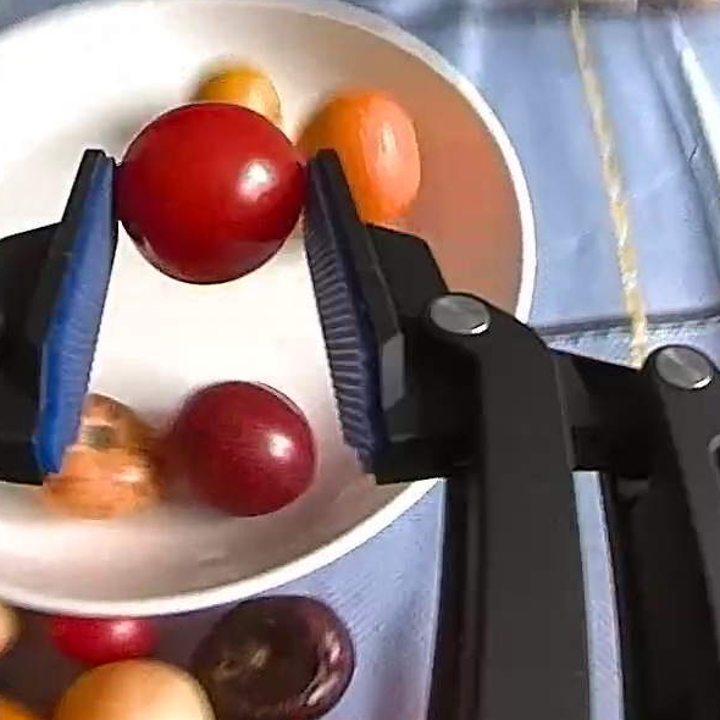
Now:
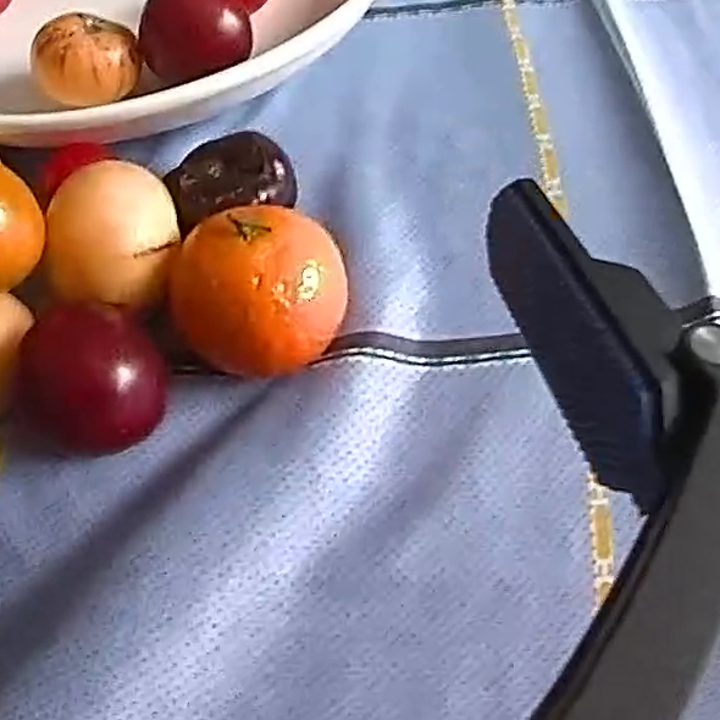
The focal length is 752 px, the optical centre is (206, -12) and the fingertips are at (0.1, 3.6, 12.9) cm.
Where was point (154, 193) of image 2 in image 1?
out of view
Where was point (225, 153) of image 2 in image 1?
[273, 635]
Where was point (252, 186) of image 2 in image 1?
[303, 692]
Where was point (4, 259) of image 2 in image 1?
out of view
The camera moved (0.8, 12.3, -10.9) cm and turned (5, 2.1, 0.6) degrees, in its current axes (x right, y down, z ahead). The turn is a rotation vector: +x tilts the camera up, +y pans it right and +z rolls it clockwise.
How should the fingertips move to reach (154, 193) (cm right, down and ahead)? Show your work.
Match in image 1: out of view, so can't triangulate
Depth: about 20.0 cm
Right of the camera = (x - centre x) * depth / focal length = (154 - 206) * 20.0 / 752 = -1.4 cm
Down from the camera = (y - centre y) * depth / focal length = (193 - (-12)) * 20.0 / 752 = 5.5 cm
Offset = (right, down, depth) - fingertips = (-1.4, 5.5, 20.0) - (0.1, 3.6, 12.9) = (-1.5, 1.9, 7.1) cm
Would the fingertips close on that exact spot? no
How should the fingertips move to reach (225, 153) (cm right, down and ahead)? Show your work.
Match in image 1: (273, 635)
Lens distortion: too large to triangulate
Depth: about 23.1 cm
Right of the camera = (x - centre x) * depth / focal length = (225 - 206) * 23.1 / 752 = 0.6 cm
Down from the camera = (y - centre y) * depth / focal length = (153 - (-12)) * 23.1 / 752 = 5.1 cm
Offset = (right, down, depth) - fingertips = (0.6, 5.1, 23.1) - (0.1, 3.6, 12.9) = (0.5, 1.5, 10.2) cm
Would the fingertips close on that exact spot? no
